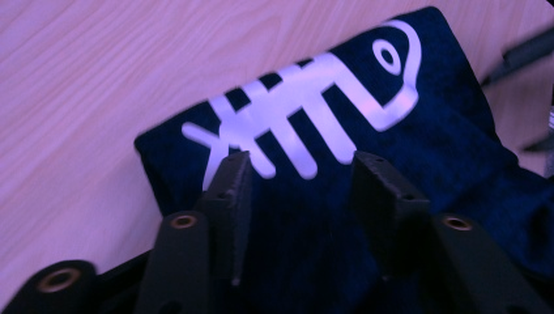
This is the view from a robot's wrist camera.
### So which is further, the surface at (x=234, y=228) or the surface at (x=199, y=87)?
the surface at (x=199, y=87)

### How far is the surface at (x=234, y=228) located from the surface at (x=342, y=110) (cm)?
9.3 cm

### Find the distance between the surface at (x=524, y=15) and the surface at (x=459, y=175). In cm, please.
26.5 cm

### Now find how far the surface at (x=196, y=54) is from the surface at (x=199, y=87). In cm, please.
2.6 cm

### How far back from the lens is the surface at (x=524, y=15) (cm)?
28.5 cm

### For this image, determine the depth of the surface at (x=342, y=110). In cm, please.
14.4 cm

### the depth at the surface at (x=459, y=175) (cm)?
13.9 cm

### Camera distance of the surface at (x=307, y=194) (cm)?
13.3 cm

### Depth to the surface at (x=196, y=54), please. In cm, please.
19.4 cm

